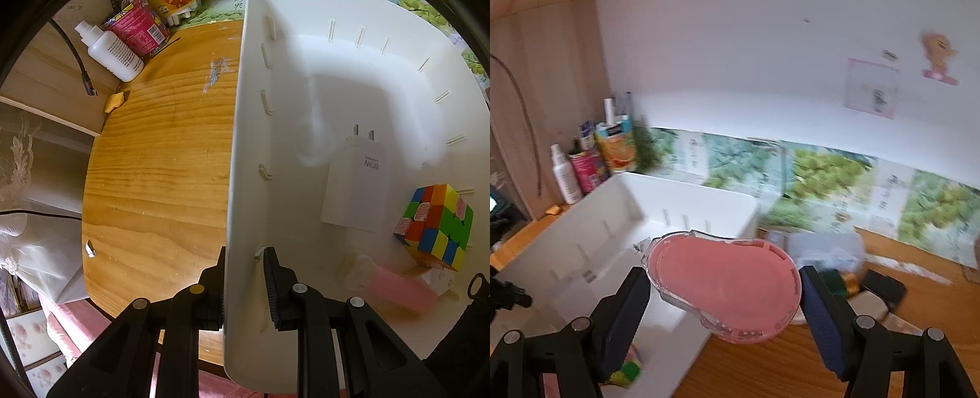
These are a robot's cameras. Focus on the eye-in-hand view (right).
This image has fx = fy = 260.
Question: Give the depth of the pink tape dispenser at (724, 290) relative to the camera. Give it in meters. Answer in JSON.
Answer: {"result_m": 0.102}

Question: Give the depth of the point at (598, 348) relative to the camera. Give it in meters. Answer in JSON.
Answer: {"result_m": 0.060}

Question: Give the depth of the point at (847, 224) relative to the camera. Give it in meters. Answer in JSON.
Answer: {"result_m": 0.379}

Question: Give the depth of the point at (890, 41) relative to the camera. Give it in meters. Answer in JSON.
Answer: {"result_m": 0.240}

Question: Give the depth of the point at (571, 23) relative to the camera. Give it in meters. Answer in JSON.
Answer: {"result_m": 0.383}

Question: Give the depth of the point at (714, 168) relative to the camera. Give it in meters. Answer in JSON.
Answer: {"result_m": 0.506}

